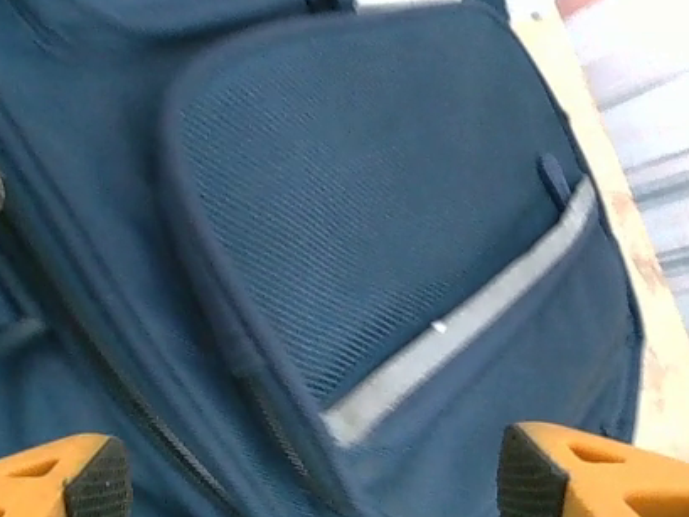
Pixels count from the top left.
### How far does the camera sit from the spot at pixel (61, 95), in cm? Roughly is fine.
Roughly 15 centimeters from the viewpoint.

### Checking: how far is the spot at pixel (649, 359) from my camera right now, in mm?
Around 567 millimeters.

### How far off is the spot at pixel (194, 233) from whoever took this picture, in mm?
It's roughly 153 millimeters from the lens.

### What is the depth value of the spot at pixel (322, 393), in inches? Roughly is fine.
The depth is 6 inches.

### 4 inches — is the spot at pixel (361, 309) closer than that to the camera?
no

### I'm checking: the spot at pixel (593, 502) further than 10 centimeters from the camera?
no

